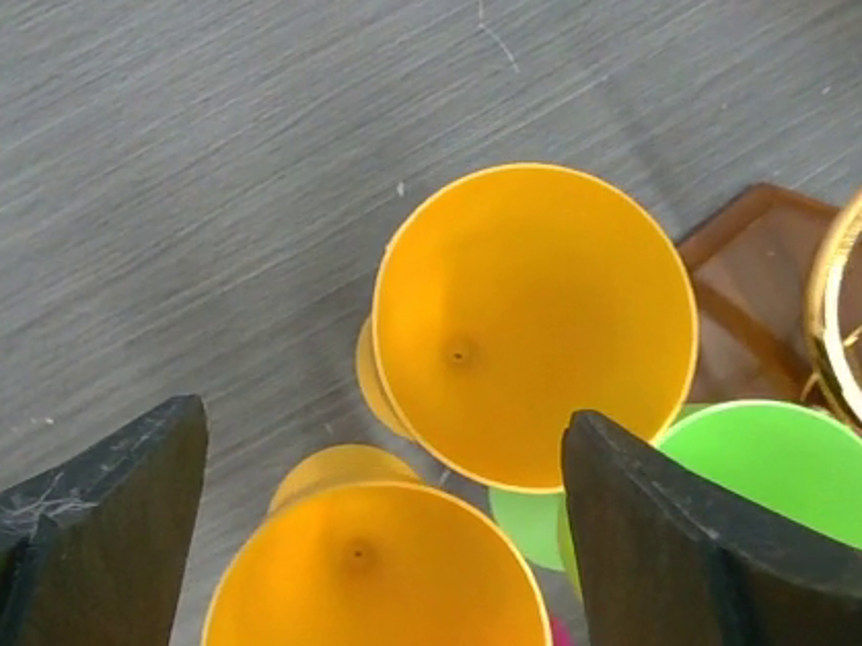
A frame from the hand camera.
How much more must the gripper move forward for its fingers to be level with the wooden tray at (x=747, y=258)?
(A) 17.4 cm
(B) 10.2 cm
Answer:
(A) 17.4 cm
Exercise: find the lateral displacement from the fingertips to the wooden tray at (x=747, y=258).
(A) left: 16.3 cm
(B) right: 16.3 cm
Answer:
(B) right: 16.3 cm
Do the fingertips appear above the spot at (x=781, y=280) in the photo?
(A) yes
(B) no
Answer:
(B) no
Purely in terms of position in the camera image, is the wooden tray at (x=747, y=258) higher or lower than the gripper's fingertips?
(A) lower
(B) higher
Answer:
(B) higher
